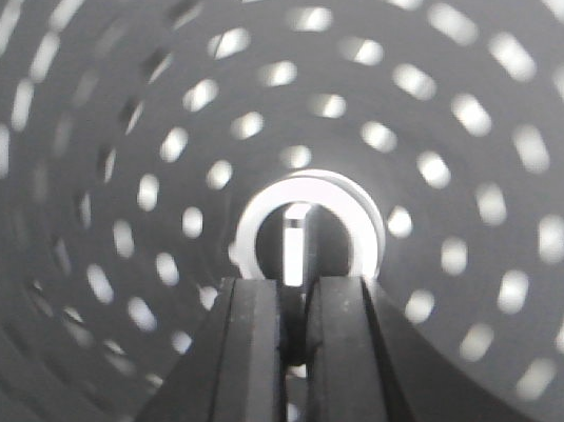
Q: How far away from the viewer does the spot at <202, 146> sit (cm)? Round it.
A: about 15 centimetres
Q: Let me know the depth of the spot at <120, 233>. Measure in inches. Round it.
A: about 6 inches
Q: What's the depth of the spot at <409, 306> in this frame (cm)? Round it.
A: about 15 centimetres
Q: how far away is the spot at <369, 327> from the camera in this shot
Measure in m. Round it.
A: about 0.09 metres
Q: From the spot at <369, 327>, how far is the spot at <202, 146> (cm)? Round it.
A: about 8 centimetres
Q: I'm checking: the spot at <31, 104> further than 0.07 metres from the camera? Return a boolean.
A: true
